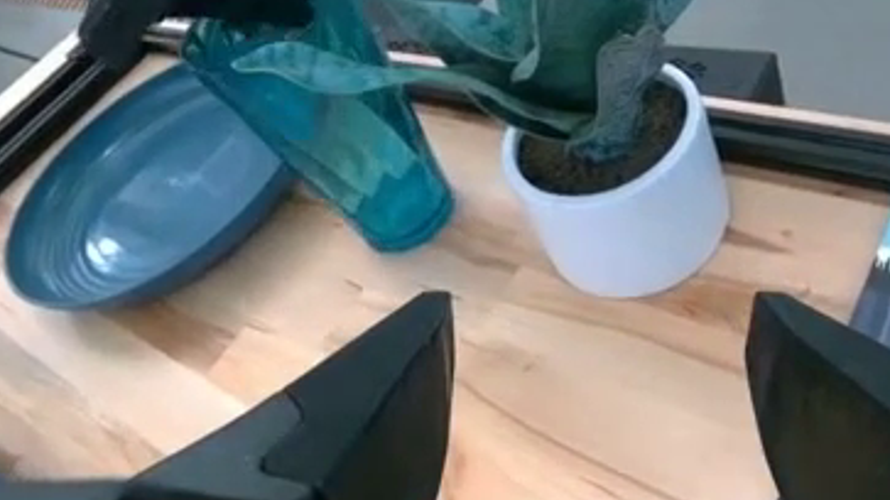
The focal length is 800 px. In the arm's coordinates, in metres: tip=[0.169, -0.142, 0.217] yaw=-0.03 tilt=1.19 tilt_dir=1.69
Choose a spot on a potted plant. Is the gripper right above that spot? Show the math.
Potted plant: at (614, 160)
Where the gripper would land: below the picture
Error right in the picture: about -0.028 m
Error up in the picture: about 0.208 m
Picture right, in the arm's axes = (cos(yaw), sin(yaw)) = (cos(-0.03), sin(-0.03)) = (1.000, -0.030)
Picture up, in the arm's axes = (-sin(yaw), cos(yaw)) = (0.030, 1.000)
Move = error right * picture right + error up * picture up = -0.028 * (1.000, -0.030) + 0.208 * (0.030, 1.000) = (-0.022, 0.209) m
Goal = tip + move = (0.169, -0.142) + (-0.022, 0.209) = (0.147, 0.067) m
Length of the move = sqrt((-0.022)^2 + 0.209^2) = 0.210 m
Lined up (within 0.02 m)? 0.210 >= 0.02, so no
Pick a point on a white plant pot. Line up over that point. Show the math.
White plant pot: at (631, 238)
Where the gripper would land: below the picture
Error right in the picture: about -0.031 m
Error up in the picture: about 0.185 m
Picture right, in the arm's axes = (cos(yaw), sin(yaw)) = (cos(-0.03), sin(-0.03)) = (1.000, -0.030)
Picture up, in the arm's axes = (-sin(yaw), cos(yaw)) = (0.030, 1.000)
Move = error right * picture right + error up * picture up = -0.031 * (1.000, -0.030) + 0.185 * (0.030, 1.000) = (-0.025, 0.186) m
Goal = tip + move = (0.169, -0.142) + (-0.025, 0.186) = (0.144, 0.044) m
Length of the move = sqrt((-0.025)^2 + 0.186^2) = 0.188 m
Lined up to begin with (within 0.02 m)? 0.188 >= 0.02, so no
